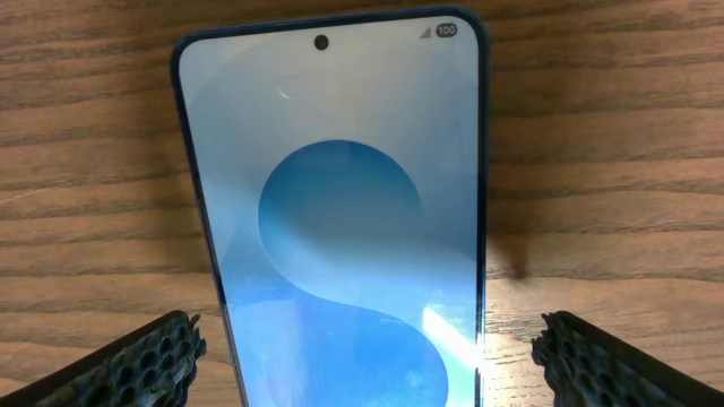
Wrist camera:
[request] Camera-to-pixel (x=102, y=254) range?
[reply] That's 111 mm.
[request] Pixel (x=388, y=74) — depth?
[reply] About 84 mm.
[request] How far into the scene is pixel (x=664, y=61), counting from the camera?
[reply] 90 mm, roughly.
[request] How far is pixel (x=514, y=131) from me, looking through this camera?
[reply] Roughly 96 mm from the viewpoint.
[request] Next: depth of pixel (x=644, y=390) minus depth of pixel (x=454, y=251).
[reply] Depth difference is -34 mm.
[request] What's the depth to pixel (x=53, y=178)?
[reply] 105 mm, roughly.
